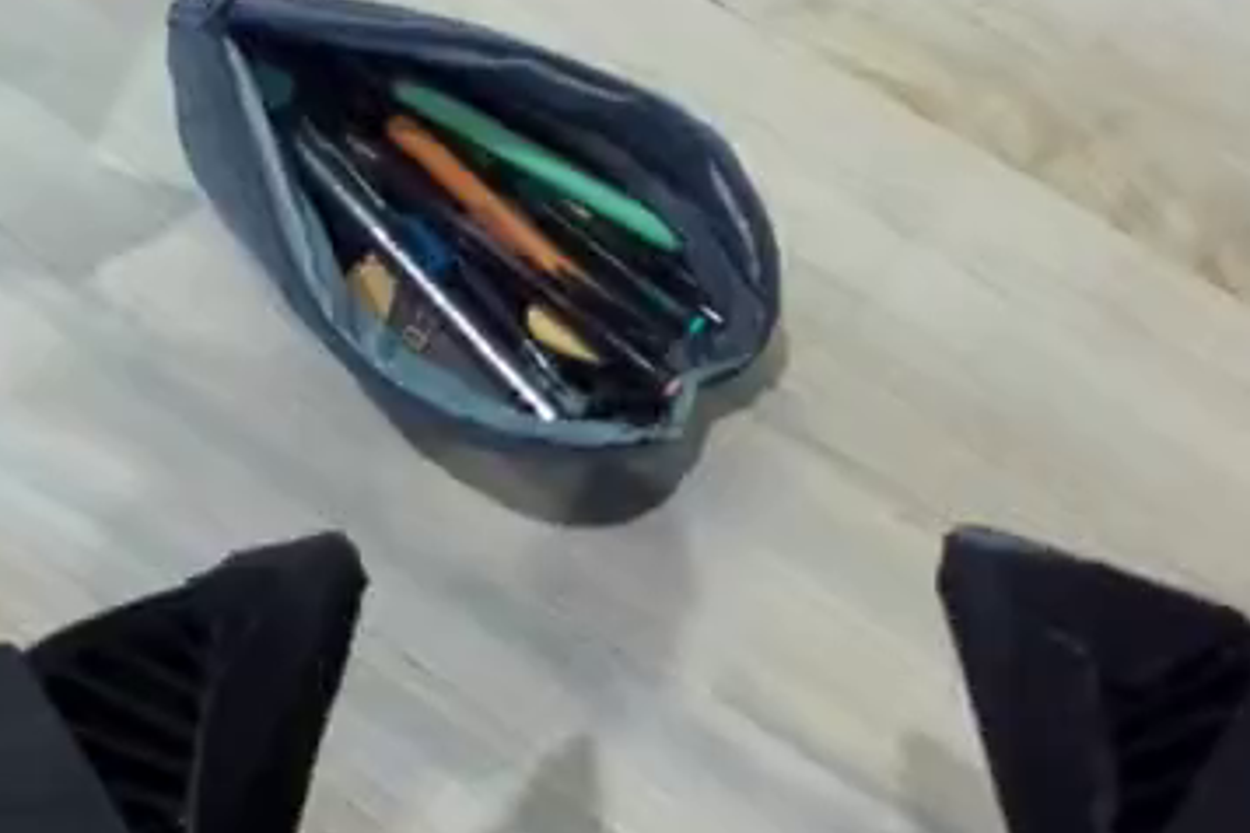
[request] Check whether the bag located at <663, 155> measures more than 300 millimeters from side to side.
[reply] nope
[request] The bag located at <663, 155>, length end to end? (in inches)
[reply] approx. 8.7 inches
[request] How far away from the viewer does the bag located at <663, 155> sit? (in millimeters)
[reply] approx. 401 millimeters
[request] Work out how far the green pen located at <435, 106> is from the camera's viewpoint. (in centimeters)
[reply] approx. 43.3 centimeters
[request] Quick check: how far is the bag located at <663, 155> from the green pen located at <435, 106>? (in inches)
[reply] approx. 3.4 inches
